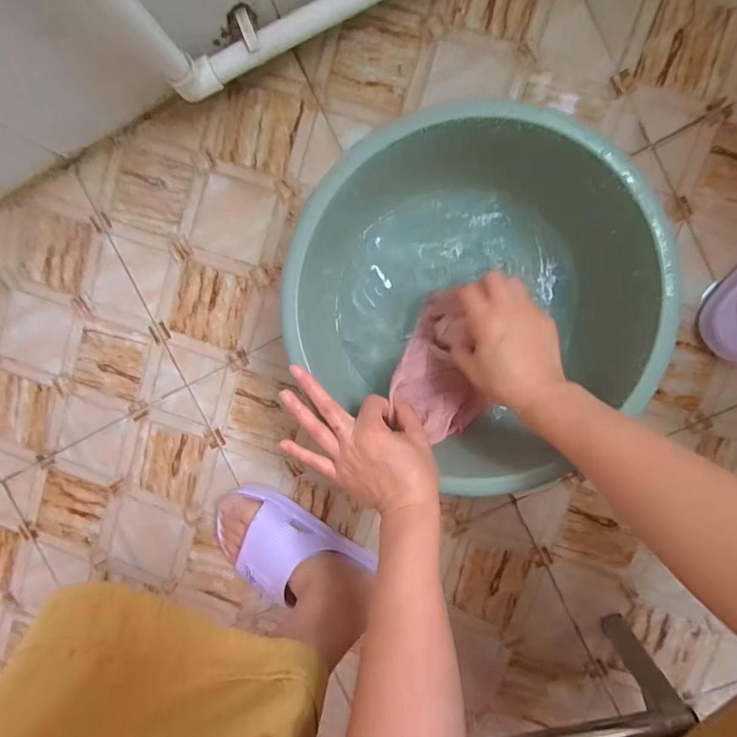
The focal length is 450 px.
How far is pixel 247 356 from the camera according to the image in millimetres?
558

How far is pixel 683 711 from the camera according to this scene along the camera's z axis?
1.344 feet

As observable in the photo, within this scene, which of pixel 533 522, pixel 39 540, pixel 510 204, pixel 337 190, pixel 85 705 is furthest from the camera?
pixel 39 540

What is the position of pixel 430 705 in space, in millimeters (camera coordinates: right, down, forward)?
(39, 211, 285)

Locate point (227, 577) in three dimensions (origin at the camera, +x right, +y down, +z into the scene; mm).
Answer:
(-182, 270, 587)

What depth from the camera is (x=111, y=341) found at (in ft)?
1.870

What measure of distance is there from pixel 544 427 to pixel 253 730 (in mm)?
288

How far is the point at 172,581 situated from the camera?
23.32 inches

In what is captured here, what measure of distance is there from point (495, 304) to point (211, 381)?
355mm

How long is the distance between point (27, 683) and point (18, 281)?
1.602 ft

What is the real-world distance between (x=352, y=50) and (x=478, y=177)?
205mm

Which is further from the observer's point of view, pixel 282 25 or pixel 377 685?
pixel 282 25

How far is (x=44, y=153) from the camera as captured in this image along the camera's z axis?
522 millimetres

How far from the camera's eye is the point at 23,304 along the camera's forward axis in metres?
0.567

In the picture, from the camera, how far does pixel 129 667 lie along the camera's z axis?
288 millimetres

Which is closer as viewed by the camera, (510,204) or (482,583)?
(510,204)

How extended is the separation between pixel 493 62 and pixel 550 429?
0.407 metres

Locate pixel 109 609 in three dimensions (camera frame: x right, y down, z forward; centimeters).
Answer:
(-17.1, 15.9, 30.1)

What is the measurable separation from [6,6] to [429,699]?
2.015 ft

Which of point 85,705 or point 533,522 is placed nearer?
point 85,705

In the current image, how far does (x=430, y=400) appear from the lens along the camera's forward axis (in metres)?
0.474

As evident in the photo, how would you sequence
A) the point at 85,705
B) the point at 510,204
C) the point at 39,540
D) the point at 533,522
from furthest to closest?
the point at 39,540, the point at 533,522, the point at 510,204, the point at 85,705

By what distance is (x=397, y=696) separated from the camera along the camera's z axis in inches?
11.32
